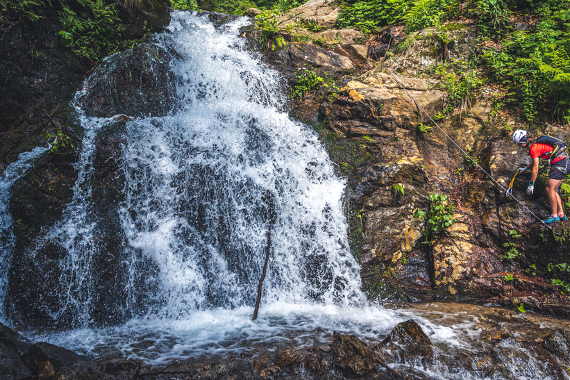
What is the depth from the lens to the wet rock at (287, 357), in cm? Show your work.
Edges: (276, 365), (296, 350)
Actual span across the line of sight ≈ 33.9 cm
Span in pixels = √((296 − 276)² + (365 − 350)²) = 25 px
Focal length ≈ 280 px
Depth = focal length × actual span / span in pixels = 280 × 33.9 / 25 = 379.7 cm
